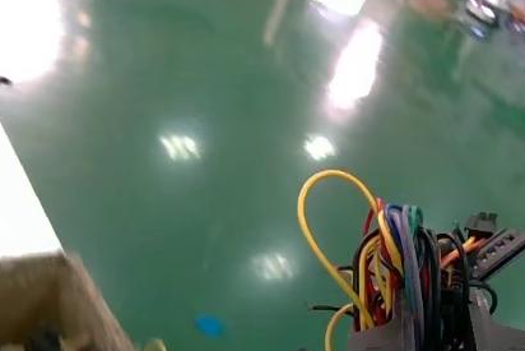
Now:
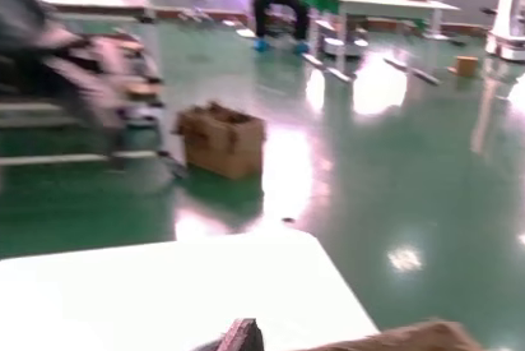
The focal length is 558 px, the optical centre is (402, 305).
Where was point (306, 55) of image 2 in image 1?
out of view
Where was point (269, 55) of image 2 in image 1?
out of view
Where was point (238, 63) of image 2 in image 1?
out of view
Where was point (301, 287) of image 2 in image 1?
out of view
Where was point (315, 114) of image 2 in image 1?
out of view
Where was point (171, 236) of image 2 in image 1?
out of view
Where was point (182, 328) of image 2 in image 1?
out of view
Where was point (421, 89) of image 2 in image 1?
out of view
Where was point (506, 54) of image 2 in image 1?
out of view
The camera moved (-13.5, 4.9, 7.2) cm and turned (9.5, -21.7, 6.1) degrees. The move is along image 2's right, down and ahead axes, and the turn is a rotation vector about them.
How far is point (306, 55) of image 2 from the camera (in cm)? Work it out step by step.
Match in image 1: out of view, so can't triangulate
Estimated depth: about 577.6 cm
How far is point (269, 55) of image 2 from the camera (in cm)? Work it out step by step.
Match in image 1: out of view, so can't triangulate
Estimated depth: about 570.5 cm
